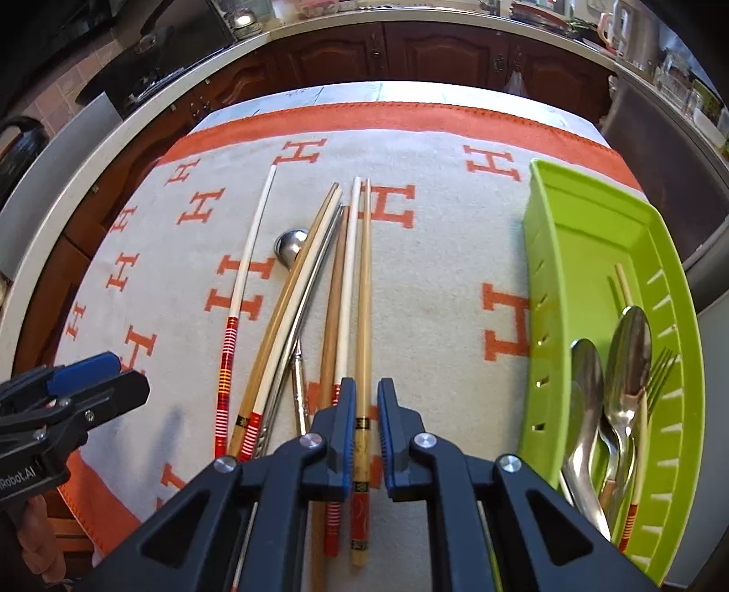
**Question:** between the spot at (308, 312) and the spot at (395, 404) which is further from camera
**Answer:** The spot at (308, 312) is the farther one.

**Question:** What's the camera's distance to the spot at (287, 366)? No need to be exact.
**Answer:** I'd say 14 centimeters.

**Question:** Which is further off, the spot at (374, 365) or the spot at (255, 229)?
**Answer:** I'd go with the spot at (255, 229).

